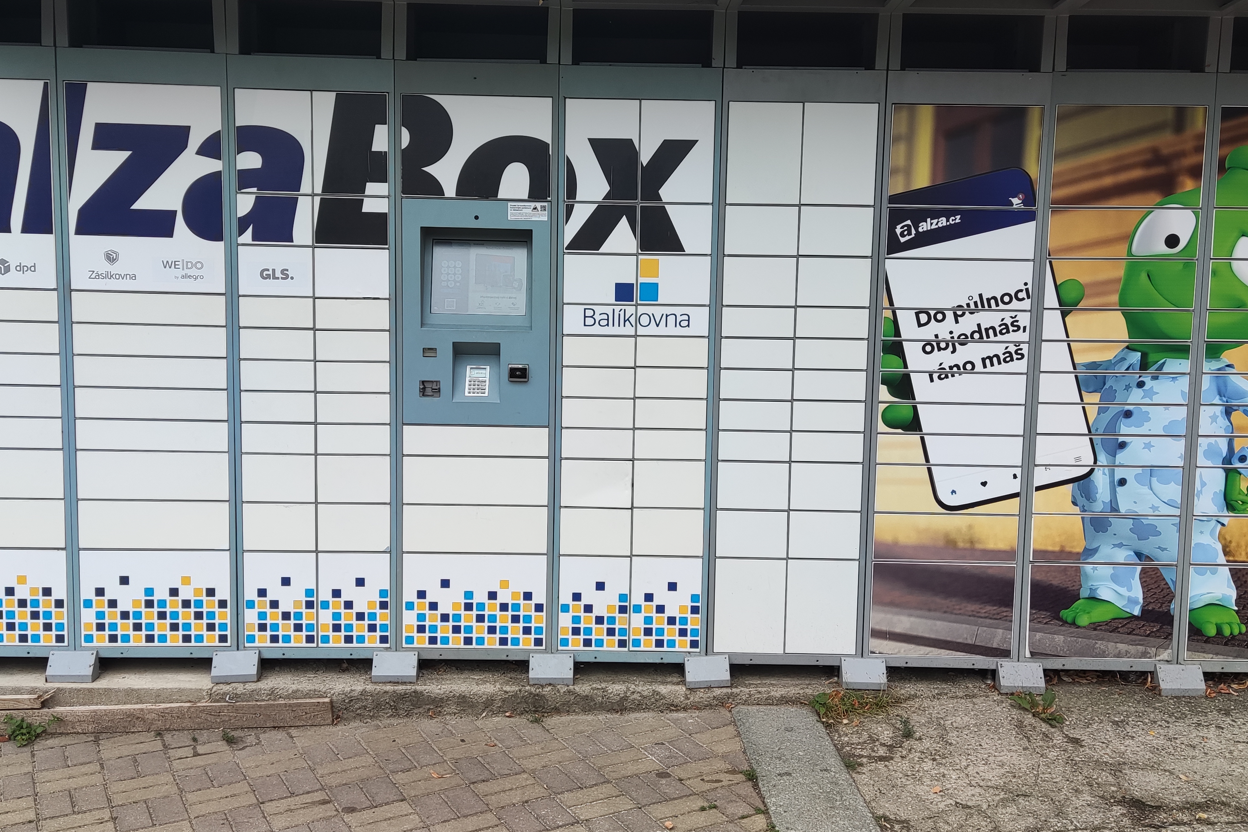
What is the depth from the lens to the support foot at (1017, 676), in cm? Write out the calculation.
Opposite edges: (996, 676), (1044, 676)
Actual size parallel to the image plane ~ 18.1 cm
Apparent size = 1044 - 996 = 48 px
Focal length ~ 1180 px
Depth = focal length * actual size / apparent size = 1180 * 18.1 / 48 = 445.0 cm
